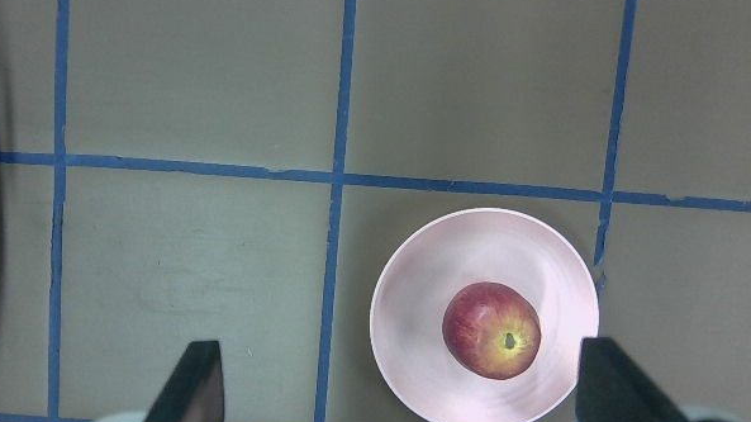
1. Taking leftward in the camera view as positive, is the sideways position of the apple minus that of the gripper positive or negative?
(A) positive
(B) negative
B
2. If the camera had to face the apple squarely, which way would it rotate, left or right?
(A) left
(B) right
B
